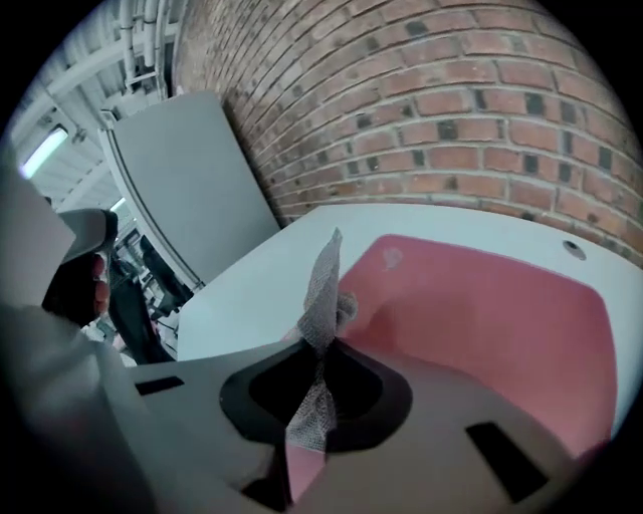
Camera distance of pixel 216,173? About 528 mm
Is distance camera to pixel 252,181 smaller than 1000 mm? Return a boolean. True
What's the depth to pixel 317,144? About 411 mm
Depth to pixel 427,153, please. About 251 mm
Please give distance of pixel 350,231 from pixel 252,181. About 608 mm
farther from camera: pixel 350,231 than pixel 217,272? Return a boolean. False
